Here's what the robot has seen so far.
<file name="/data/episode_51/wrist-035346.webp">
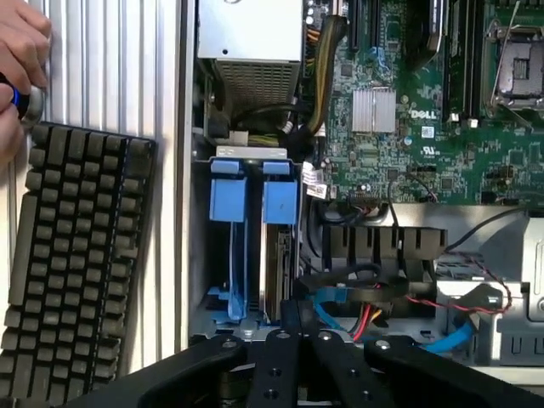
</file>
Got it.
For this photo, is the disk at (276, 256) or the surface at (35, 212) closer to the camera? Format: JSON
{"estimate": "disk at (276, 256)"}
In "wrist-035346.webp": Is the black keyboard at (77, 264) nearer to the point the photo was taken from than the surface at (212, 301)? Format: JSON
{"estimate": false}
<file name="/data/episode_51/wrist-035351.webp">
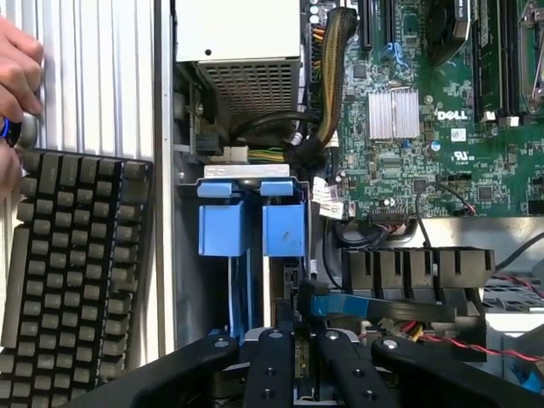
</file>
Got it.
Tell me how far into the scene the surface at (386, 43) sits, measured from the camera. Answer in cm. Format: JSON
{"estimate_cm": 31}
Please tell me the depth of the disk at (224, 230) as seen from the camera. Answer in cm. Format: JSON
{"estimate_cm": 17}
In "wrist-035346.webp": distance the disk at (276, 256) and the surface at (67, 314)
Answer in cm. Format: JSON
{"estimate_cm": 26}
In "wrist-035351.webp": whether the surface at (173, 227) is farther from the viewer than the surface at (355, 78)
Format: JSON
{"estimate": false}
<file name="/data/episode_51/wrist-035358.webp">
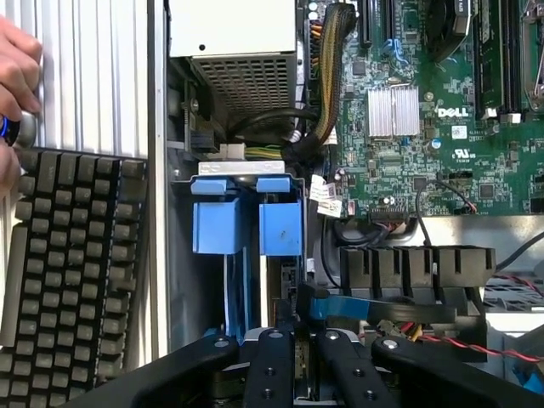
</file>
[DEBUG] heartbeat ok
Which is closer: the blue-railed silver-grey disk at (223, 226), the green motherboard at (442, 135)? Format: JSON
{"estimate": "blue-railed silver-grey disk"}
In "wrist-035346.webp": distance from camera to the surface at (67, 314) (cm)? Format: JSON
{"estimate_cm": 34}
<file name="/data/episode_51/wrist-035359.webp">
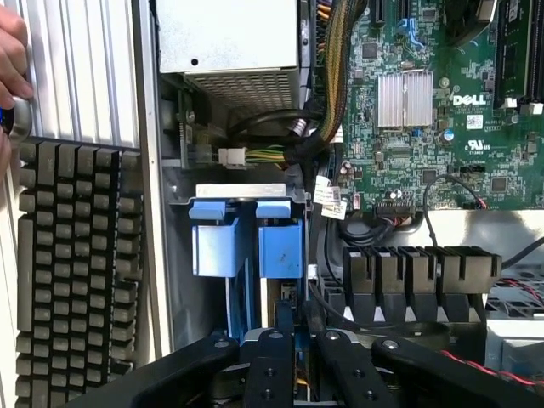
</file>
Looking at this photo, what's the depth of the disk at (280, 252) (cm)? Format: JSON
{"estimate_cm": 17}
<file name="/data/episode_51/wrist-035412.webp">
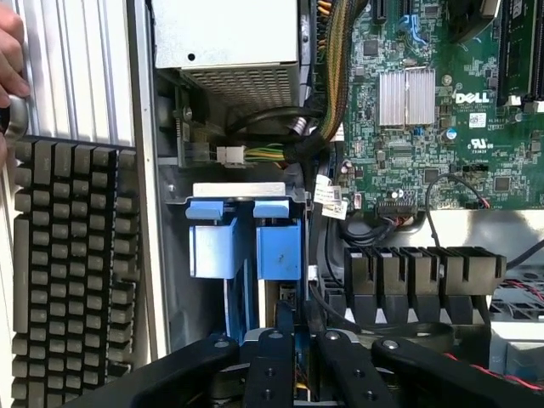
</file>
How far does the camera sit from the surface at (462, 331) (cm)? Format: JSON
{"estimate_cm": 22}
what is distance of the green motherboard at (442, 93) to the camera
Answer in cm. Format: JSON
{"estimate_cm": 28}
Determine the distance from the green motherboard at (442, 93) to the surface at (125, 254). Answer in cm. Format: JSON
{"estimate_cm": 31}
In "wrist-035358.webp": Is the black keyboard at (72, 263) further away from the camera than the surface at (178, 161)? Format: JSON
{"estimate": true}
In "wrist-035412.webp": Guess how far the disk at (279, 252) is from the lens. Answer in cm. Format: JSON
{"estimate_cm": 16}
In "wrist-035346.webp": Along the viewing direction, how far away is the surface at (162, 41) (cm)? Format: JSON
{"estimate_cm": 37}
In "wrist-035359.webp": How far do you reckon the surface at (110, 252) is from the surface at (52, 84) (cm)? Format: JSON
{"estimate_cm": 18}
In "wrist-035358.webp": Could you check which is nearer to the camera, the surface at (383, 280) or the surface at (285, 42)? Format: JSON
{"estimate": "surface at (285, 42)"}
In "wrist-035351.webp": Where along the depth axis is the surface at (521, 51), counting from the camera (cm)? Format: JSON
{"estimate_cm": 30}
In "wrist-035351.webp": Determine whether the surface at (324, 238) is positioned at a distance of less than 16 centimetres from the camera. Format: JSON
{"estimate": false}
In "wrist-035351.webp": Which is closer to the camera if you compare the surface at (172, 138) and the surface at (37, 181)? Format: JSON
{"estimate": "surface at (172, 138)"}
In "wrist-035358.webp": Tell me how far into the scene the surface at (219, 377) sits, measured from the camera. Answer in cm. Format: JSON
{"estimate_cm": 10}
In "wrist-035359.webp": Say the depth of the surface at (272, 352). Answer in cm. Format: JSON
{"estimate_cm": 10}
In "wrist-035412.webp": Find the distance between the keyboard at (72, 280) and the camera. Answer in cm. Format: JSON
{"estimate_cm": 31}
